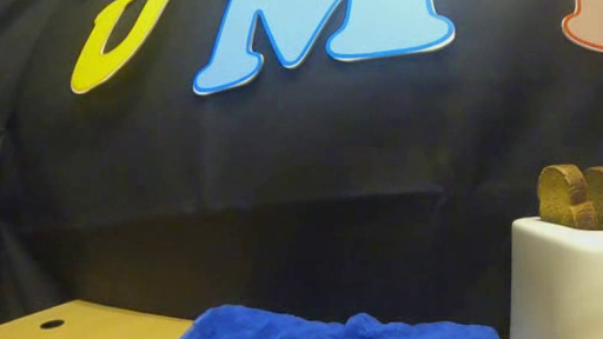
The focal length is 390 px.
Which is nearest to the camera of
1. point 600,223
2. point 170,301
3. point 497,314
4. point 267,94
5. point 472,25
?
point 600,223

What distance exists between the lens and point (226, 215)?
492 mm

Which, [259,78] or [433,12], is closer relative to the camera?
[433,12]

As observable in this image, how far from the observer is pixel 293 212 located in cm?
45.3

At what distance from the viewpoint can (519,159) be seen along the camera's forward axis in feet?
1.192

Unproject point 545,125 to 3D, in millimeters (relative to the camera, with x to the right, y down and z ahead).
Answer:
(263, -71, 358)

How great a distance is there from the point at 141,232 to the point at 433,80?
0.479 m

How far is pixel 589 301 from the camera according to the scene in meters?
0.140

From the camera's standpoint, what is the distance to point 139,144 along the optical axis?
22.79 inches

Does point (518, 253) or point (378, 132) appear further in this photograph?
point (378, 132)

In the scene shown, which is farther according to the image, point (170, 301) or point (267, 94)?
point (170, 301)

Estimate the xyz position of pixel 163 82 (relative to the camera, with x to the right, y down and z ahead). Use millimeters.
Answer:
(-237, -168, 578)

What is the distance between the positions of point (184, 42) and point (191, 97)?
4.97 inches

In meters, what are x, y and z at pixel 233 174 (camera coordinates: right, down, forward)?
(-0.089, 0.004, 0.493)

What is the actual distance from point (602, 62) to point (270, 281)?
521mm

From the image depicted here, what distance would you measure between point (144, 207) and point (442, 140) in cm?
44.4

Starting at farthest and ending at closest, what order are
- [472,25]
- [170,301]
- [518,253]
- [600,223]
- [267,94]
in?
[170,301]
[267,94]
[472,25]
[518,253]
[600,223]

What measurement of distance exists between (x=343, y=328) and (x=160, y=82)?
0.503m

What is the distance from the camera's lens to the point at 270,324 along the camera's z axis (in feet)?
1.326

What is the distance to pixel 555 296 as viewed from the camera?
174 millimetres

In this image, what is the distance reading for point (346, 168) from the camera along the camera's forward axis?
43.3 cm

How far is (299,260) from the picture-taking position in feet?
1.461

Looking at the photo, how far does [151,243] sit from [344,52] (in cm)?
40.5
